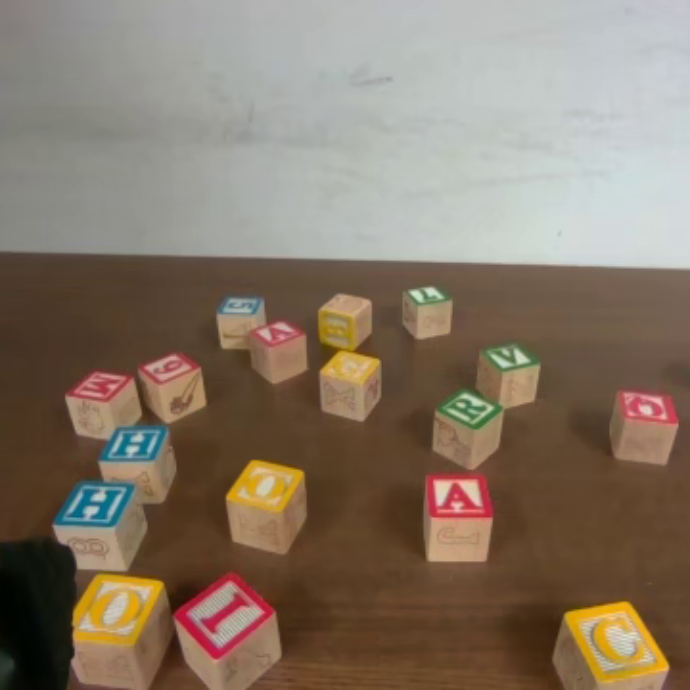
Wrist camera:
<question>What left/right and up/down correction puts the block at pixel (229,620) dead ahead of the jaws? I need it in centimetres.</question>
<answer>5.8 left and 13.2 down</answer>
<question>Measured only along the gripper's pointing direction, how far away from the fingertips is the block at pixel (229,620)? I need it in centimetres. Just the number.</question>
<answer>10.1</answer>
